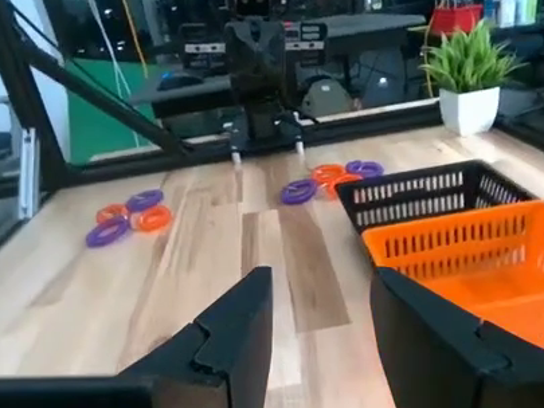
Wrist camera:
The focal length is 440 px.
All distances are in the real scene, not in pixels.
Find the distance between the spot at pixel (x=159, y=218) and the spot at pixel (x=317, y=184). About 20.8 cm
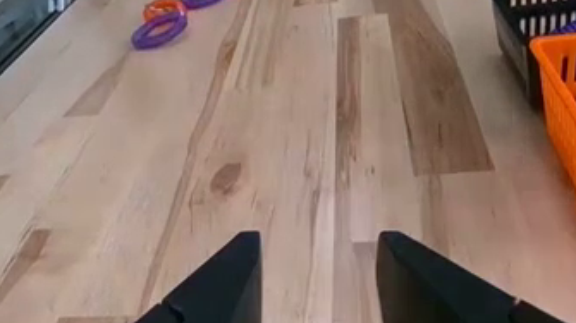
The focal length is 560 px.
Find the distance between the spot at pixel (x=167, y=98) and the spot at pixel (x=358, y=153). About 16.7 cm
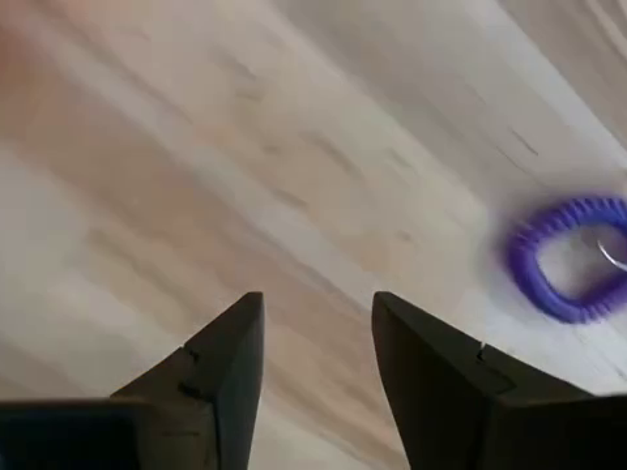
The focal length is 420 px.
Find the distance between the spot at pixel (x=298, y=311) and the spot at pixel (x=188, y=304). About 4.4 cm
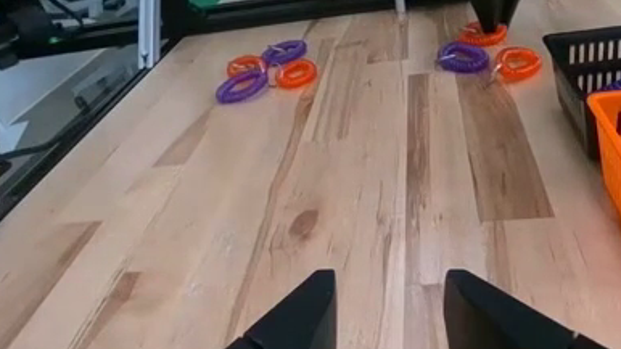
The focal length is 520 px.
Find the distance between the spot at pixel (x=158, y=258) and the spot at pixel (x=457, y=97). About 27.2 cm
